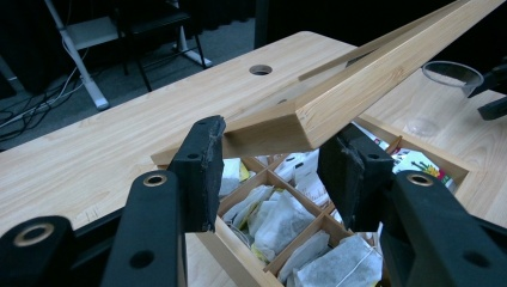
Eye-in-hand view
Based on the photo, the length of the cup is estimated at 105 millimeters.
Of the tea bag at (289, 218) and the cup, the lower depth value goes to the tea bag.
Straight-line distance, the white paper tea sachet at (313, 248) to the cup at (435, 99): 281 millimeters.
